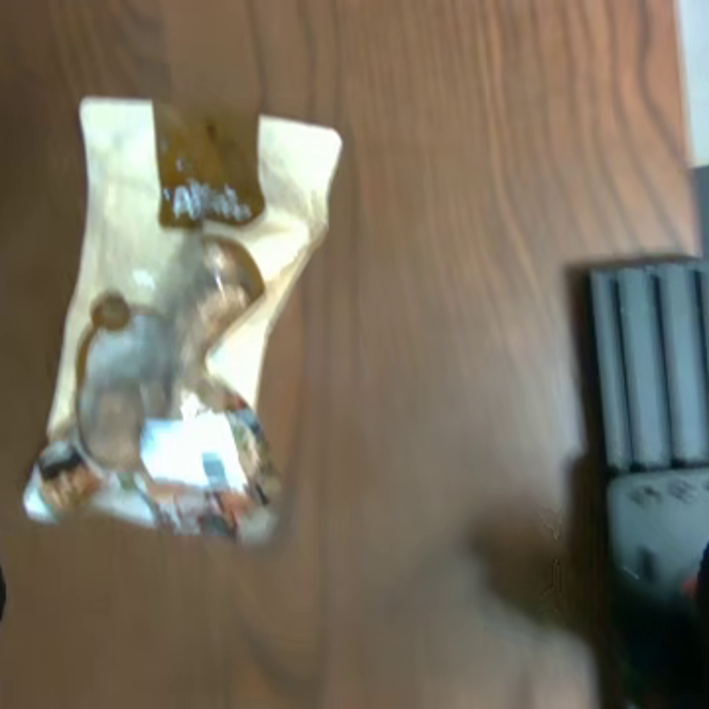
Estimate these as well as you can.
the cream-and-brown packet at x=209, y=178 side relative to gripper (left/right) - left
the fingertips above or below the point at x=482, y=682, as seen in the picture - above
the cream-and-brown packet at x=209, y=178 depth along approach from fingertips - 26.8 centimeters
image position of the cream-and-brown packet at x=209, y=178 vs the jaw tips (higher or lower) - higher
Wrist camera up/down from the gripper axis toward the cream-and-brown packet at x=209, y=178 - up
